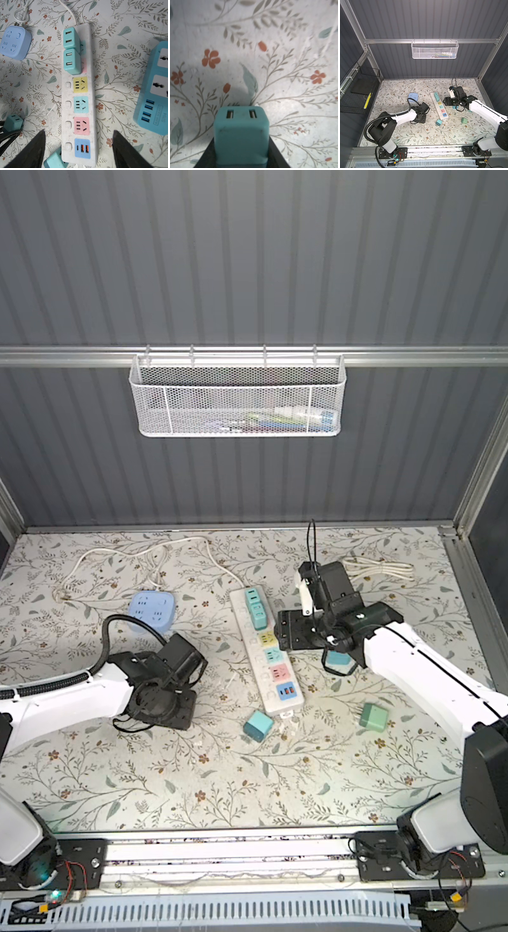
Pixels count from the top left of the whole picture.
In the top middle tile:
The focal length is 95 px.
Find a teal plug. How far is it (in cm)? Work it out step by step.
Position in the image: (240, 131)
Edges: (214, 137), (269, 137)
Size in pixels = 269 - 214 = 55 px
Real size ≈ 4.0 cm
Depth = focal length · real size / size in pixels = 95 · 4.0 / 55 = 6.9 cm
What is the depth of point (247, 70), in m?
0.090
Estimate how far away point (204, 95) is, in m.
0.094
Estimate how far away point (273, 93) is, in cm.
9.6
